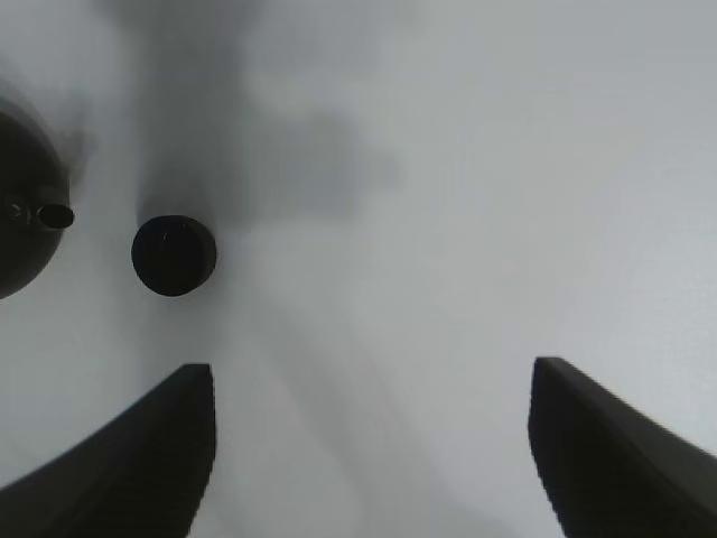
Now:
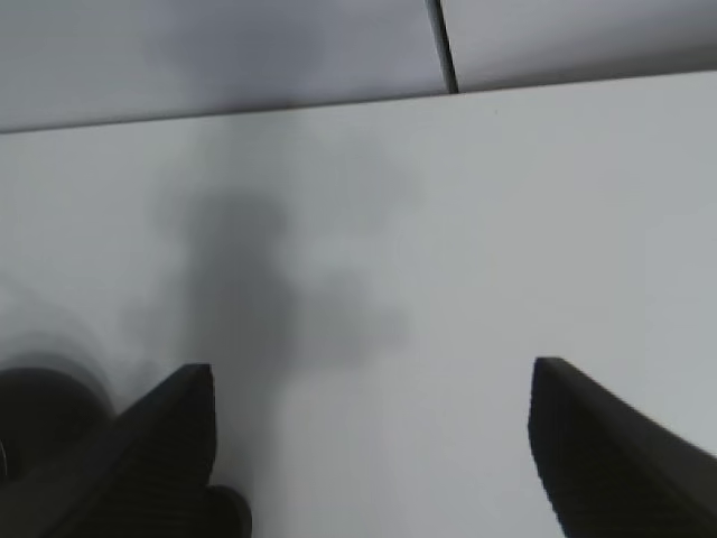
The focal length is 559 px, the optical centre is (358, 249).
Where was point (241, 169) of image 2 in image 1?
out of view
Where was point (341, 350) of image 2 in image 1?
[316, 70]
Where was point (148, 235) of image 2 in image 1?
out of view
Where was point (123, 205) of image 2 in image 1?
out of view
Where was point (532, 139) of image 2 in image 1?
out of view
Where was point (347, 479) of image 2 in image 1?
[328, 209]
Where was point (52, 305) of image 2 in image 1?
out of view
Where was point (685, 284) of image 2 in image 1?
out of view
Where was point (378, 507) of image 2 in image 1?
[360, 234]
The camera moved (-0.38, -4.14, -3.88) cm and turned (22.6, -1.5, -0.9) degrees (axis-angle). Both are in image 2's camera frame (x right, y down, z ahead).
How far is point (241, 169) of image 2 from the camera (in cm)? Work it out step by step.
Same point in image 1: out of view, so can't triangulate
Estimated depth ≈ 45.5 cm
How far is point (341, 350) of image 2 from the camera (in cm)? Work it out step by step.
Same point in image 1: (316, 70)
Lens distortion: small
Corrected for the turn = (316, 70) rotated by (-22.6, 1.5, 0.9) degrees = (333, 296)
Parallax in y = 296 - 350 = -54 px
Pixels from centre = 296 - 249 = 47 px
Depth = (focal length * move down - pixels from centre * move ahead) / parallax = (559 * (-4.14) - 47 * (-3.88)) / (-54) = (-2314.26 - (-182.36)) / (-54) = -2131.9 / (-54) = 39.5 cm
